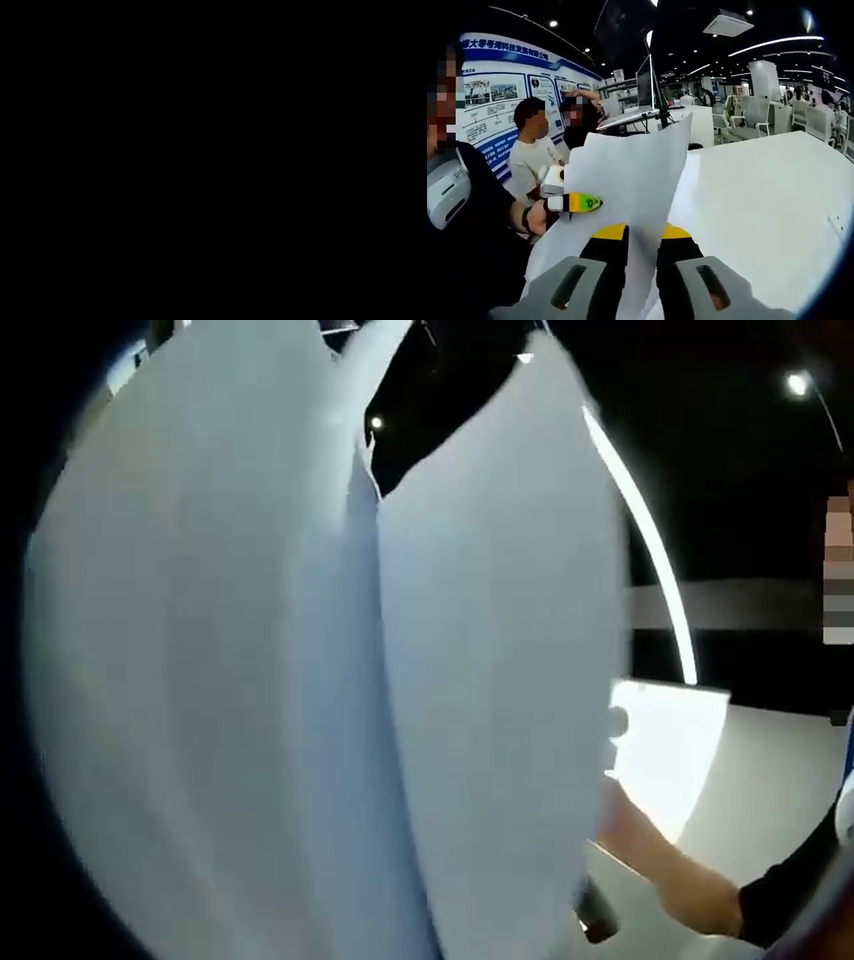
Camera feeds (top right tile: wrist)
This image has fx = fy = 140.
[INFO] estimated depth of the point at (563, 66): 220.6 centimetres.
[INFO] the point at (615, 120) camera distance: 60.8 centimetres.
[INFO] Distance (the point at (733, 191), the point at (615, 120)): 53.9 centimetres.
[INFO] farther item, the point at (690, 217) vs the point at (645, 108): The point at (645, 108).
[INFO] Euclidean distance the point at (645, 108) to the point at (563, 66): 298.5 centimetres.
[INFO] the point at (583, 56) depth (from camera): 307.8 centimetres.
